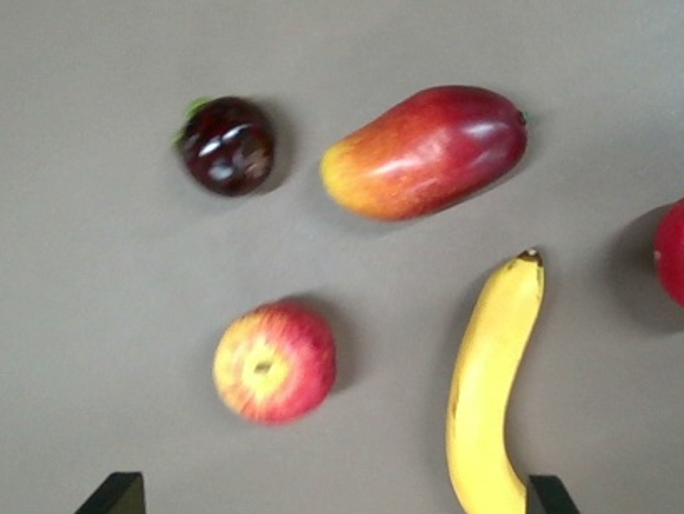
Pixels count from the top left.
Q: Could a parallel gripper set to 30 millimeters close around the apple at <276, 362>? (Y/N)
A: N.
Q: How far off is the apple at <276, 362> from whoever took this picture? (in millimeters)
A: Estimated at 375 millimeters.
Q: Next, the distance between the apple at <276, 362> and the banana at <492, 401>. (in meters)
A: That's roughly 0.131 meters.
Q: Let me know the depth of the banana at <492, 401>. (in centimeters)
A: Depth: 38.9 centimeters.
